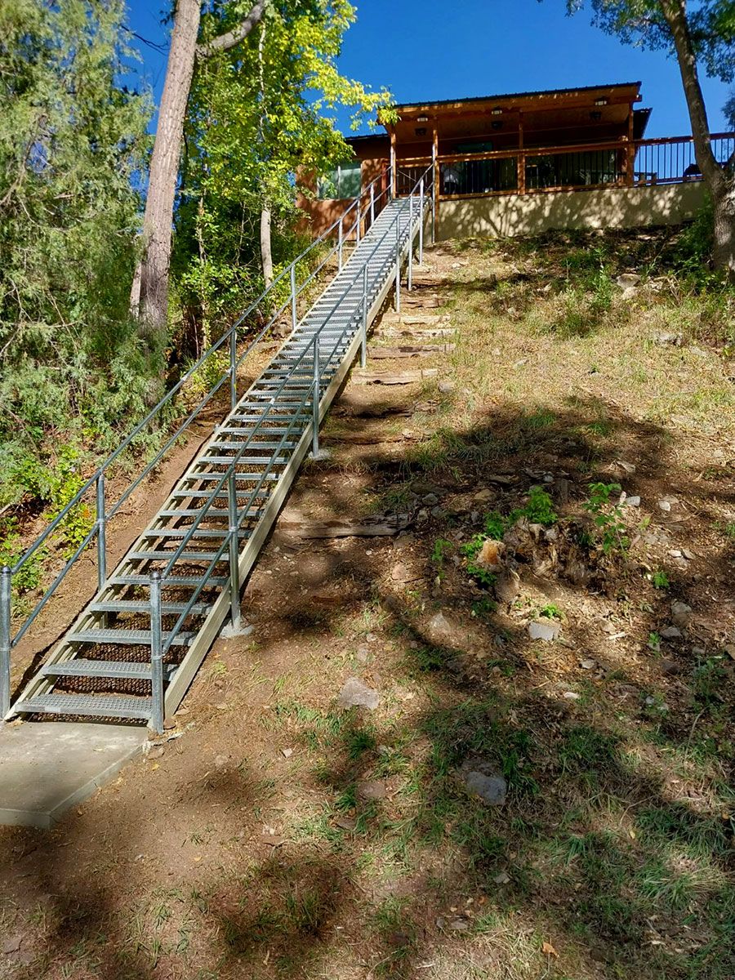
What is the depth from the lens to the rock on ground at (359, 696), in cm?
433.2
